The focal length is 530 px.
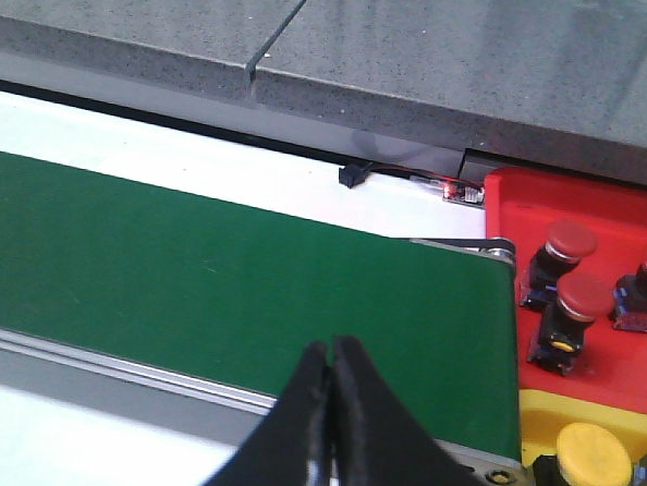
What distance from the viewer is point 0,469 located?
0.330 meters

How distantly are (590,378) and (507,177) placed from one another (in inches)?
8.40

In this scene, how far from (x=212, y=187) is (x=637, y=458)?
415 mm

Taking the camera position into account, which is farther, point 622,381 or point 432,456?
point 622,381

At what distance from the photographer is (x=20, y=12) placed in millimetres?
556

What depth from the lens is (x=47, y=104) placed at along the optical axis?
61.5 centimetres

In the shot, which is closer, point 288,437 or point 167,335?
point 288,437

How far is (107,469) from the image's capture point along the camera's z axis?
33.5cm

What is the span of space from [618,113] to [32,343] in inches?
20.76

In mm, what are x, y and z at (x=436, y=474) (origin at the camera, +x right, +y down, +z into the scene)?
(14, 29, 67)

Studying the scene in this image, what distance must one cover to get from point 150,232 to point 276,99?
218 mm

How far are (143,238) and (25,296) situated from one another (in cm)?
8.1

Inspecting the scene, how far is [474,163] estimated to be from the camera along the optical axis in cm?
54.3

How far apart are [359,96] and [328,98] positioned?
32 mm

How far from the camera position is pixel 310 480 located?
6.7cm

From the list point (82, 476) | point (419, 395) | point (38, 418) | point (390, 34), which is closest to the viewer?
point (419, 395)

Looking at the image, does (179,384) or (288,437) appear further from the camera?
(179,384)

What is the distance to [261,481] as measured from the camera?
0.067 metres

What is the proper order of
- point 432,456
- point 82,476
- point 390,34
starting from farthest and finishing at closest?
point 390,34
point 82,476
point 432,456

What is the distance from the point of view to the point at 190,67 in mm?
534

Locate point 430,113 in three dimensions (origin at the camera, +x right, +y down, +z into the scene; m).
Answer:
(0.102, -0.123, 0.505)

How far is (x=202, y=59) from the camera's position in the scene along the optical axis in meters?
0.525

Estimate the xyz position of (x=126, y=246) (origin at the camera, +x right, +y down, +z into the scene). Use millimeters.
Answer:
(-136, 3, 374)
